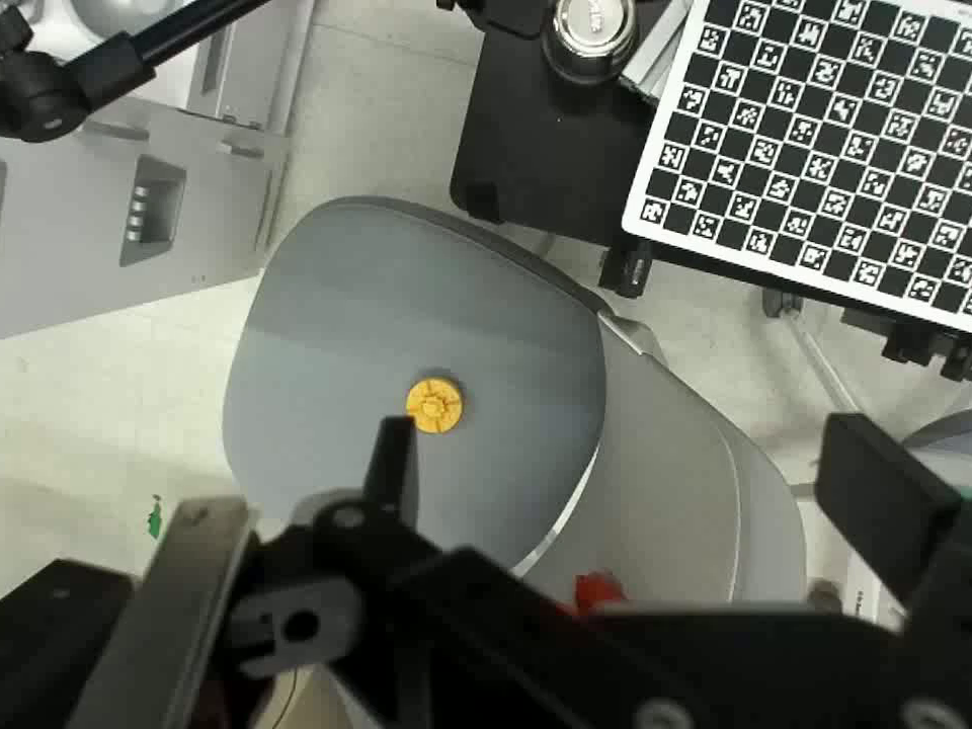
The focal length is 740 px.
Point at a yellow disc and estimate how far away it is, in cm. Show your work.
Position in the image: (435, 404)
Opposite edges: (405, 405), (465, 405)
Size in the image = 465 - 405 = 60 px
Actual size: about 7.8 cm
Depth = focal length * actual size / size in the image = 740 * 7.8 / 60 = 96.2 cm
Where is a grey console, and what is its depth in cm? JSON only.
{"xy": [47, 233], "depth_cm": 79.7}
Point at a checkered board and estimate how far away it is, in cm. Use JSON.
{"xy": [877, 162], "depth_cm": 55.7}
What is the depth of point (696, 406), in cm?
65.1
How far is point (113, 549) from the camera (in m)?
1.600
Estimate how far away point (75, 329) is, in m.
1.513
